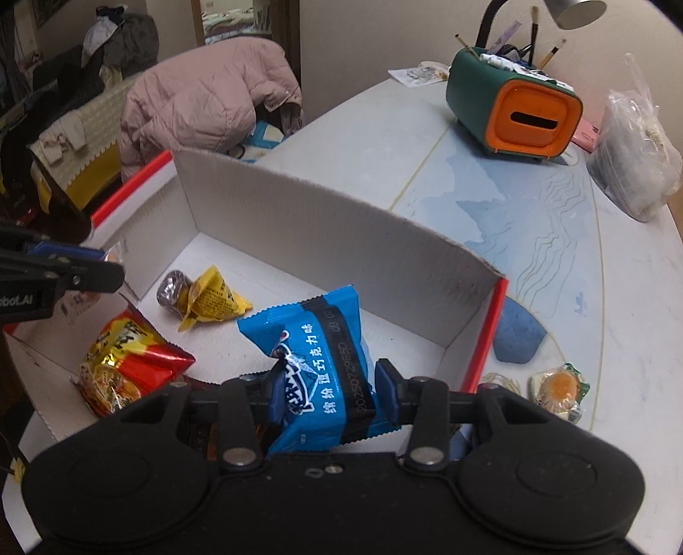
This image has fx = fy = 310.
Q: What is the distance between the camera and point [271, 111], in meters?
A: 0.826 m
Q: Would you say point [118, 509] or point [397, 411] is farther from the camera?
A: Point [397, 411]
Q: Looking at this photo, what's the depth of point [585, 267], in meters?
A: 0.310 m
